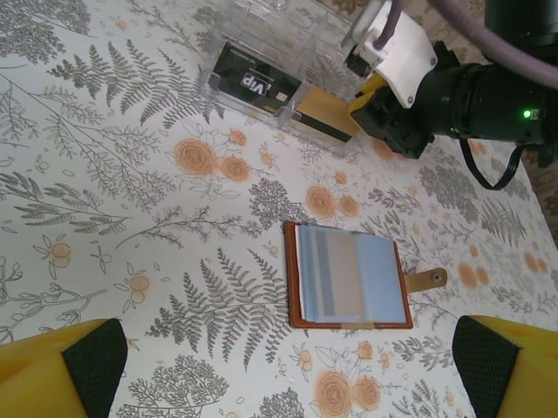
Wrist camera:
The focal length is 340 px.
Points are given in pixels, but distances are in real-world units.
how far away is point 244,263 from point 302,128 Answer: About 0.188 m apart.
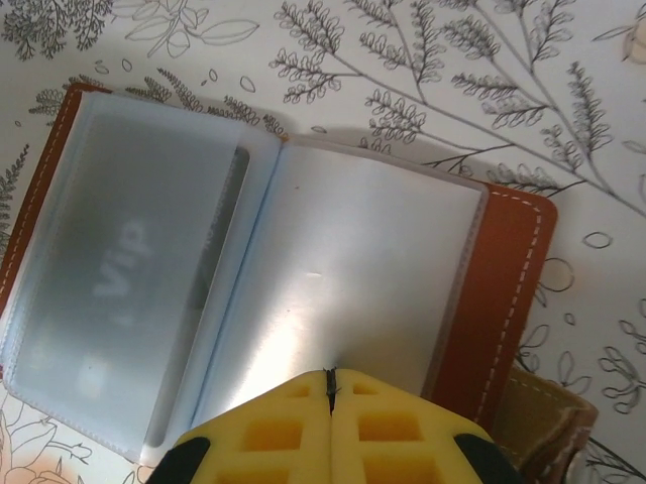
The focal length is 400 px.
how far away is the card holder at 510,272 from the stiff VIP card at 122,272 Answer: About 0.106 m apart.
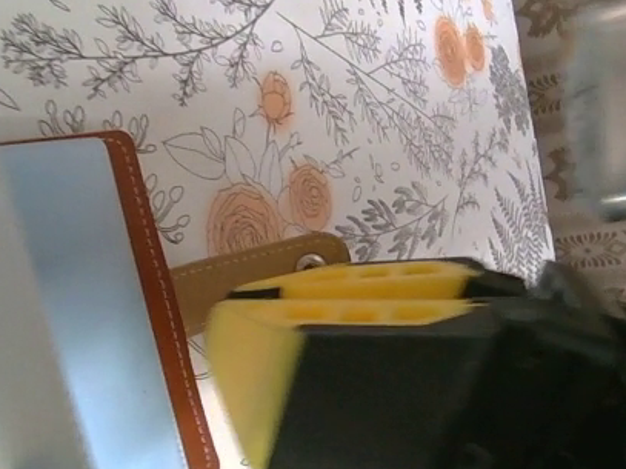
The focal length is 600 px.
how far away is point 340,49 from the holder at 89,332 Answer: About 0.176 m apart.
